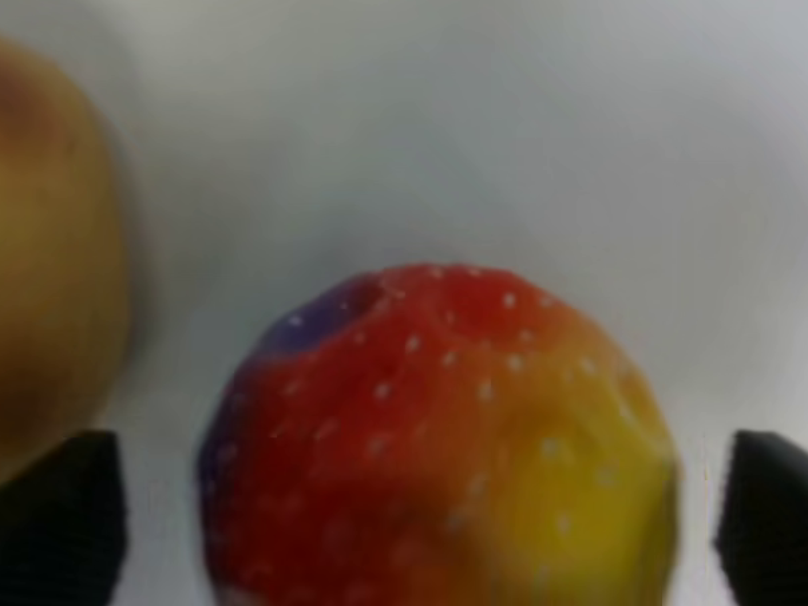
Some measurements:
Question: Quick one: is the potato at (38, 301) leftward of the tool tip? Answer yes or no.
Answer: Yes

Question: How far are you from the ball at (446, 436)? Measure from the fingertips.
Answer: 3.3 cm

